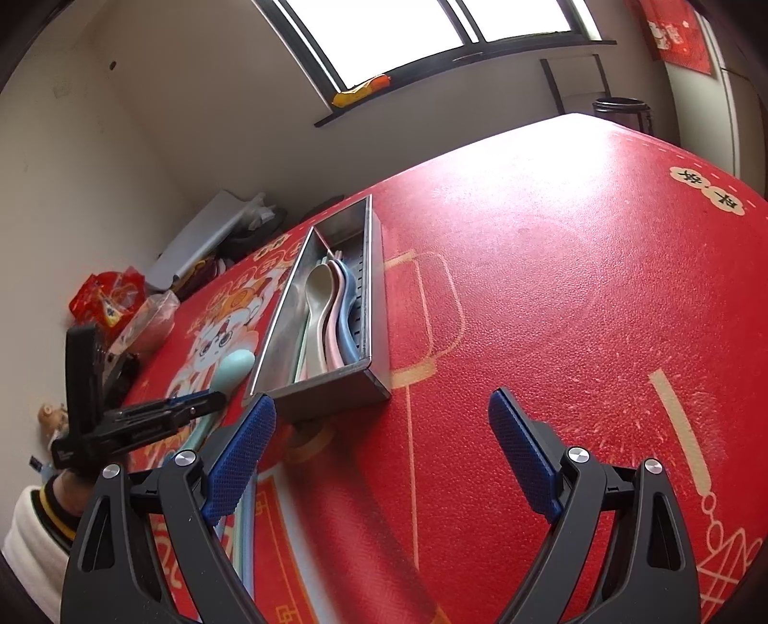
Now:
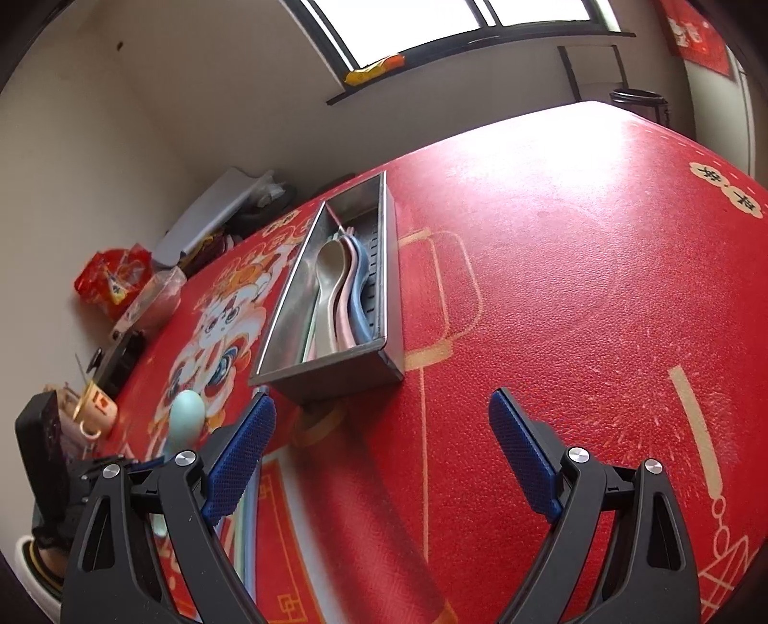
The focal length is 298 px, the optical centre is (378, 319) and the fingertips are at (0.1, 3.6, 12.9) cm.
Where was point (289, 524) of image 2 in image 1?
[284, 538]
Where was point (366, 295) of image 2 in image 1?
[353, 318]
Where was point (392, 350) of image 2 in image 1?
[378, 369]
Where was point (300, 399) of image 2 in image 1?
[292, 418]
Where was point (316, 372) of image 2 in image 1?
[307, 392]
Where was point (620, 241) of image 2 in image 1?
[599, 252]
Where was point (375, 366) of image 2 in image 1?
[363, 386]
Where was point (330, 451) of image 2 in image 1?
[322, 468]
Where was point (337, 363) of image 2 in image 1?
[327, 382]
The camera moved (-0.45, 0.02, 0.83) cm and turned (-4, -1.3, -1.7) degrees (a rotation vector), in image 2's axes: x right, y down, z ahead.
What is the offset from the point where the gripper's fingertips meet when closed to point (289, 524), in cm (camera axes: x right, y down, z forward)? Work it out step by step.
In image 1: (284, 538)
Lens distortion: too large to triangulate
Depth by eye ≈ 13.5 cm
Right of the camera ≈ -5.1 cm
Down from the camera ≈ 11.8 cm
From the fingertips = (right, down, depth) - fingertips = (-5.1, 11.8, 13.5) - (0.1, 3.6, 12.9) = (-5.2, 8.2, 0.6) cm
Would closing now pinch that exact spot? no
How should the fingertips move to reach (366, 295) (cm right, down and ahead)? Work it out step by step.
In image 1: (353, 318)
Lens distortion: small
Corrected for the turn = (353, 318) rotated by (4, 1.3, 1.7) degrees = (360, 297)
Disparity in x = 360 - 366 = -6 px, too small to triangulate
Depth by eye ≈ 22.7 cm
Right of the camera = (x - centre x) × depth / focal length = (366 - 378) × 22.7 / 298 = -0.9 cm
Down from the camera = (y - centre y) × depth / focal length = (295 - 319) × 22.7 / 298 = -1.8 cm
From the fingertips = (right, down, depth) - fingertips = (-0.9, -1.8, 22.7) - (0.1, 3.6, 12.9) = (-1.0, -5.4, 9.8) cm
Would closing now pinch that exact spot? no
